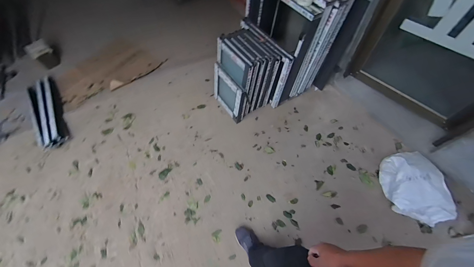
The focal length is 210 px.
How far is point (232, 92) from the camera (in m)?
1.656
